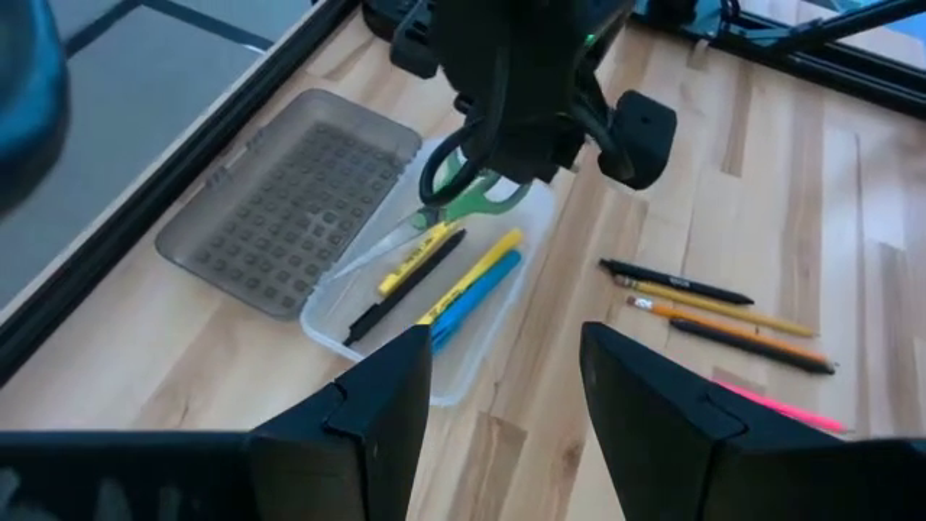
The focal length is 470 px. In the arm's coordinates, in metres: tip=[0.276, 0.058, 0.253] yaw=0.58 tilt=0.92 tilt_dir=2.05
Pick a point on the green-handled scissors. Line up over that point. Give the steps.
Green-handled scissors: at (470, 203)
Spot straight below the gripper: (433, 491)
Offset right in the image ≈ 0.012 m
Offset up in the image ≈ 0.172 m
Image right, in the arm's axes = (cos(yaw), sin(yaw)) = (cos(0.58), sin(0.58)) = (0.836, 0.548)
Image up, in the arm's axes = (-sin(yaw), cos(yaw)) = (-0.548, 0.836)
Move = offset right × image right + offset up × image up = 0.012 × (0.836, 0.548) + 0.172 × (-0.548, 0.836) = (-0.084, 0.150) m
Target = tip + move = (0.276, 0.058) + (-0.084, 0.150) = (0.192, 0.208) m
Distance to move = √((-0.084)² + 0.150²) = 0.172 m
Lined up before the move (within 0.02 m)? 0.172 ≥ 0.02, so no
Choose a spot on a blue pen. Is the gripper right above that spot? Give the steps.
Blue pen: at (452, 319)
Spot straight below the gripper: (433, 491)
Offset right in the image ≈ 0.009 m
Offset up in the image ≈ 0.125 m
Image right, in the arm's axes = (cos(yaw), sin(yaw)) = (cos(0.58), sin(0.58)) = (0.836, 0.548)
Image up, in the arm's axes = (-sin(yaw), cos(yaw)) = (-0.548, 0.836)
Move = offset right × image right + offset up × image up = 0.009 × (0.836, 0.548) + 0.125 × (-0.548, 0.836) = (-0.061, 0.109) m
Target = tip + move = (0.276, 0.058) + (-0.061, 0.109) = (0.215, 0.167) m
Distance to move = √((-0.061)² + 0.109²) = 0.125 m
Lined up (within 0.02 m)? 0.125 ≥ 0.02, so no
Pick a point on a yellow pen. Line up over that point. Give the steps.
Yellow pen: at (510, 240)
Spot straight below the gripper: (433, 491)
Offset right in the image ≈ 0.059 m
Offset up in the image ≈ 0.204 m
Image right, in the arm's axes = (cos(yaw), sin(yaw)) = (cos(0.58), sin(0.58)) = (0.836, 0.548)
Image up, in the arm's axes = (-sin(yaw), cos(yaw)) = (-0.548, 0.836)
Move = offset right × image right + offset up × image up = 0.059 × (0.836, 0.548) + 0.204 × (-0.548, 0.836) = (-0.062, 0.203) m
Target = tip + move = (0.276, 0.058) + (-0.062, 0.203) = (0.214, 0.261) m
Distance to move = √((-0.062)² + 0.203²) = 0.212 m
Lined up before the move (within 0.02 m)? 0.212 ≥ 0.02, so no
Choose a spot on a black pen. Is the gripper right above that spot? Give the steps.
Black pen: at (378, 311)
Spot straight below the gripper: (433, 491)
Offset right in the image ≈ -0.051 m
Offset up in the image ≈ 0.132 m
Image right, in the arm's axes = (cos(yaw), sin(yaw)) = (cos(0.58), sin(0.58)) = (0.836, 0.548)
Image up, in the arm's axes = (-sin(yaw), cos(yaw)) = (-0.548, 0.836)
Move = offset right × image right + offset up × image up = -0.051 × (0.836, 0.548) + 0.132 × (-0.548, 0.836) = (-0.115, 0.082) m
Target = tip + move = (0.276, 0.058) + (-0.115, 0.082) = (0.161, 0.140) m
Distance to move = √((-0.115)² + 0.082²) = 0.141 m
Lined up (within 0.02 m)? 0.141 ≥ 0.02, so no
